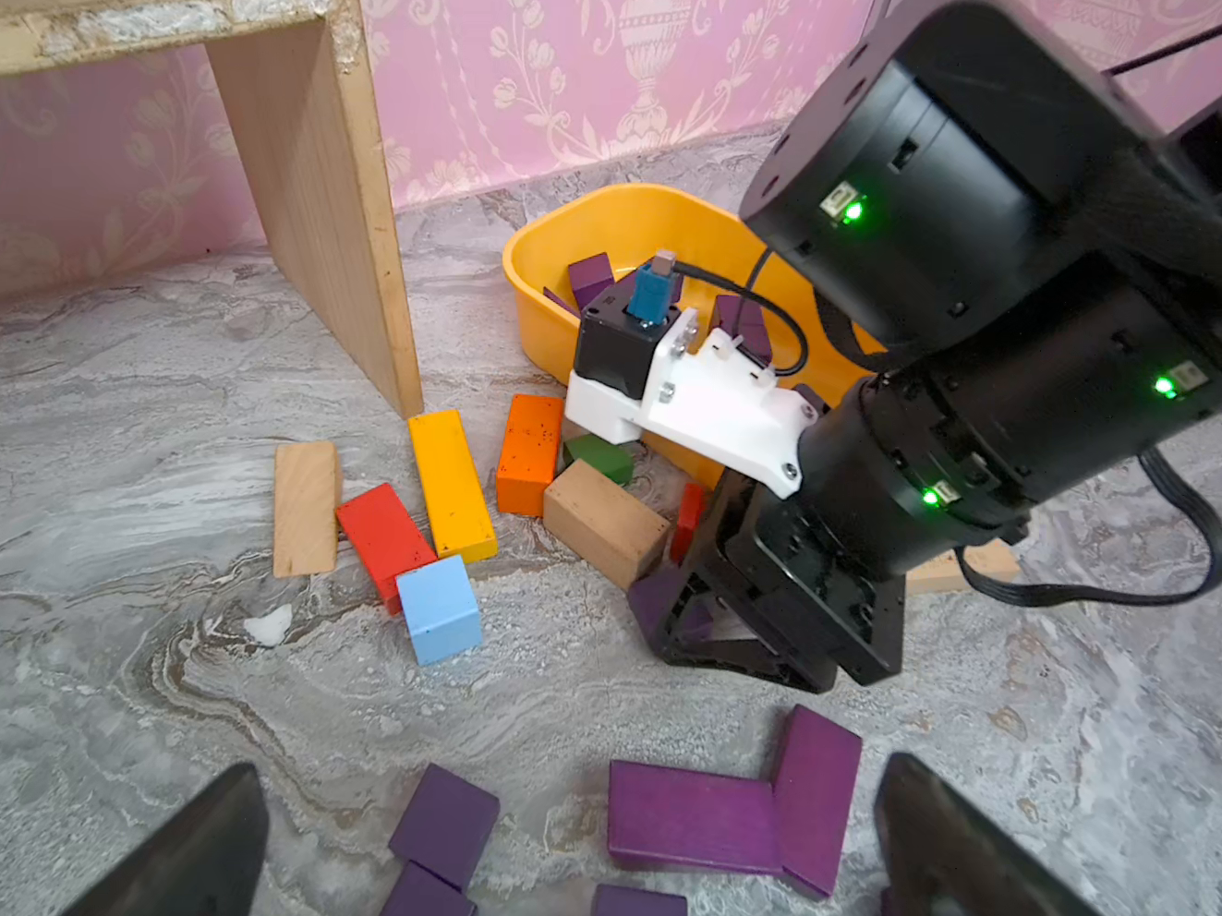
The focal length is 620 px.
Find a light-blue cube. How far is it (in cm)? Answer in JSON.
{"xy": [436, 591], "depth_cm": 27.3}
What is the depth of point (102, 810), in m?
0.239
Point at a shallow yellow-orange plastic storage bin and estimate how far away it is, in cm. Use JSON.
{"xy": [633, 218], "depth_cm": 45.8}
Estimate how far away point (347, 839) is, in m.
0.237
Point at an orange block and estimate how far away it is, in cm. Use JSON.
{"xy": [535, 417], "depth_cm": 34.5}
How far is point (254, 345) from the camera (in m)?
0.415
